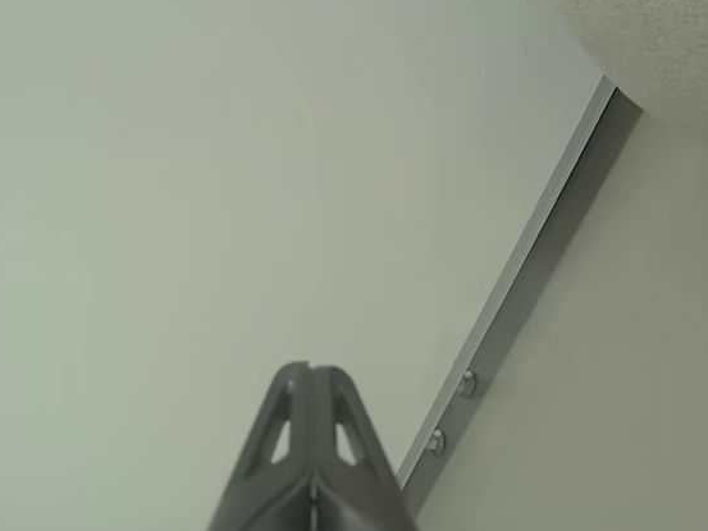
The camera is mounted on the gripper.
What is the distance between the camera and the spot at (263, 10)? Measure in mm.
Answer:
575 millimetres
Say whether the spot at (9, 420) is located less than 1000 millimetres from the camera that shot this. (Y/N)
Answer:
Y
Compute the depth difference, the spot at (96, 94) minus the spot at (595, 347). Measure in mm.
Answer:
-124 millimetres
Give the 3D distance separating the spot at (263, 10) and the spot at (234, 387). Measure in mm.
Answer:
407 millimetres
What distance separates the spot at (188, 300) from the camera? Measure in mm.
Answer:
669 millimetres
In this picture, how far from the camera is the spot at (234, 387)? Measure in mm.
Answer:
729 millimetres
